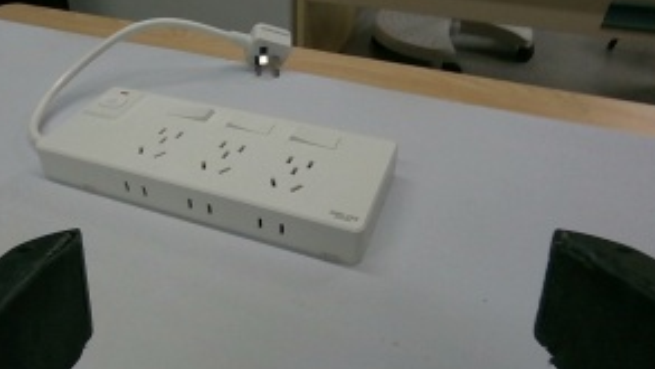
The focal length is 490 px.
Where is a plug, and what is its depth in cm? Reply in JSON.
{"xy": [269, 39], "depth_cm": 40.9}
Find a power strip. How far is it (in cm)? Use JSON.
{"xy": [269, 177], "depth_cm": 27.3}
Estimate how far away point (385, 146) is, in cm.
29.2
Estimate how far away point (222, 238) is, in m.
0.271
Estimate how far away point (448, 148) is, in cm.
33.2
